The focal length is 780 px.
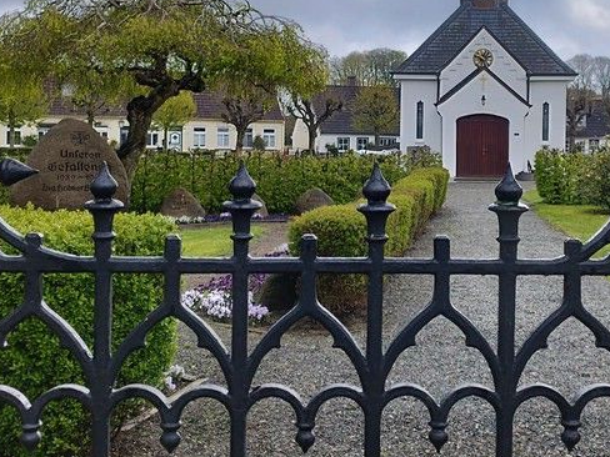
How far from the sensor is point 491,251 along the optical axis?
1256 centimetres

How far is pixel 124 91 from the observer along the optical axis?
15.3 meters

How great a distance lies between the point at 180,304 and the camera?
2147 mm

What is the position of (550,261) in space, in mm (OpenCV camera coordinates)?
(684, 93, 2118)

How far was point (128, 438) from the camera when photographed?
17.8 ft

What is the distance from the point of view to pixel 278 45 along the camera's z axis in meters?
14.4

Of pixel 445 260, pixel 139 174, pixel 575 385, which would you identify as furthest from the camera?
pixel 139 174

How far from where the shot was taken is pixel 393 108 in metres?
44.3

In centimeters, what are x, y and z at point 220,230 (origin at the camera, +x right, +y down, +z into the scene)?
(-175, -1, 1710)

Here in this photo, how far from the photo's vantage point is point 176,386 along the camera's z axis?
6.44m

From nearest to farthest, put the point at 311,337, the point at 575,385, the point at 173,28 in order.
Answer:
the point at 575,385
the point at 311,337
the point at 173,28

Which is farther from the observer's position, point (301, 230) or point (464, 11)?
point (464, 11)

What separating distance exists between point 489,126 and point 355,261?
107 ft

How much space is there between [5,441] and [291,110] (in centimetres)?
3401

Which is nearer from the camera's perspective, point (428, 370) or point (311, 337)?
point (428, 370)

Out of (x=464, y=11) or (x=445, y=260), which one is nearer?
(x=445, y=260)

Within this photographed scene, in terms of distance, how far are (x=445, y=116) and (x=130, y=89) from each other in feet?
68.8

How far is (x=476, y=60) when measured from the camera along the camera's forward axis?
3304 centimetres

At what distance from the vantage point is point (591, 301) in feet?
30.7

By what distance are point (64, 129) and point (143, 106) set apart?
498 centimetres

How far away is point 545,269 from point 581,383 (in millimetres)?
4507

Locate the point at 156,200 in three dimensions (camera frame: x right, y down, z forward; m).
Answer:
(-3.70, -0.78, 20.54)

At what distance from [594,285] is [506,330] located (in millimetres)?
9023
